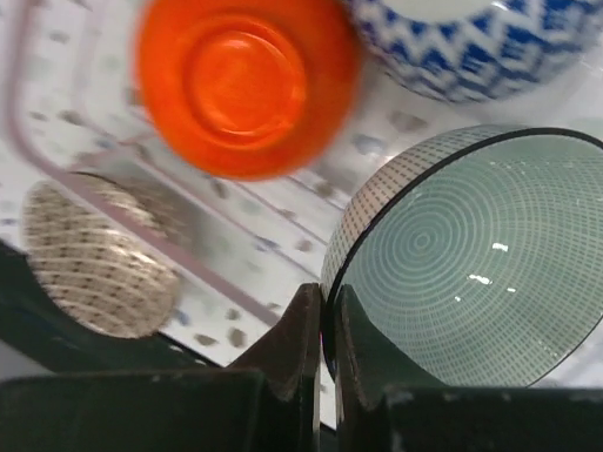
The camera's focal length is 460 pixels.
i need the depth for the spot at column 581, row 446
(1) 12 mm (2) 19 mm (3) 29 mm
3
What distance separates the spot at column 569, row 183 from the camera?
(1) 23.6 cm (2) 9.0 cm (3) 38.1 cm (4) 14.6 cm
4
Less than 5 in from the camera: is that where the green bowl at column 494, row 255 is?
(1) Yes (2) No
2
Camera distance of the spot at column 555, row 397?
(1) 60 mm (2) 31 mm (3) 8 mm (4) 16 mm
2
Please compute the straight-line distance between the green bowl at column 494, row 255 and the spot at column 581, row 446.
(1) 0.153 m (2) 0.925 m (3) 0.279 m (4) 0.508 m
1
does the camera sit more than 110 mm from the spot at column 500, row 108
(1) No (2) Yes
2
